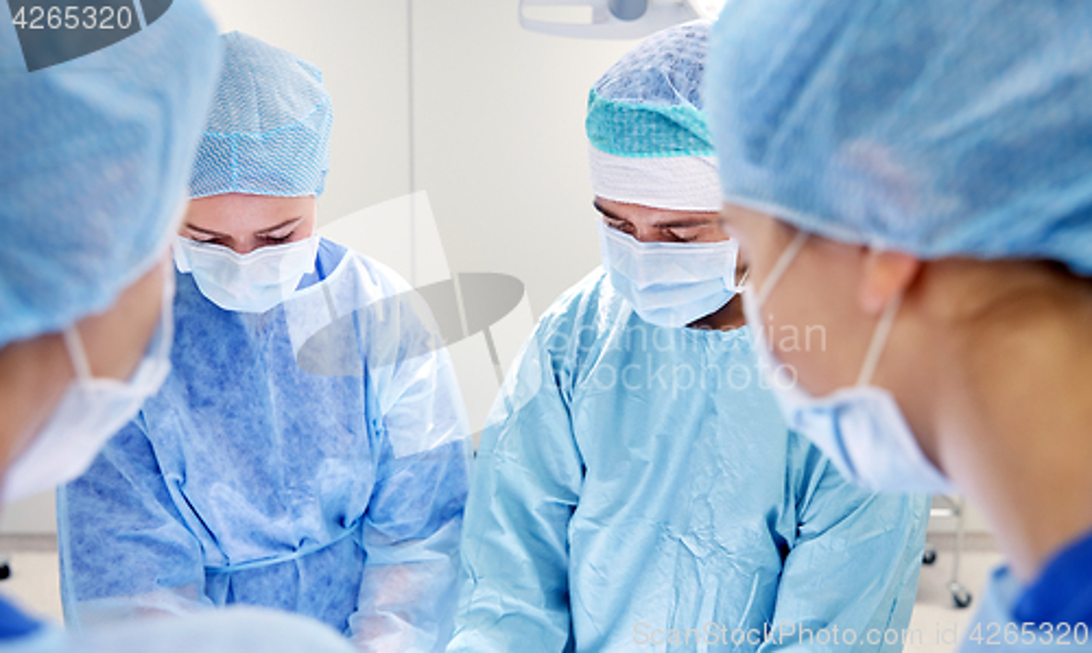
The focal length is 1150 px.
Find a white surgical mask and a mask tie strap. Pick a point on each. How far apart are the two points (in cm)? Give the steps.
White surgical mask: pixel (848, 411), depth: about 71.2 cm
Mask tie strap: pixel (879, 341), depth: about 68.4 cm
Difference across the image: about 4.5 cm
Depth difference = 71.2 - 68.4 = 2.8 cm
Distance = sqrt(difference across the image^2 + depth difference^2) = sqrt(4.5^2 + 2.8^2) = 5.3 cm
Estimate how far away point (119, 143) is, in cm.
65.5
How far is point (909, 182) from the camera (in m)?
0.64
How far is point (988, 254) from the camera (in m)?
0.64
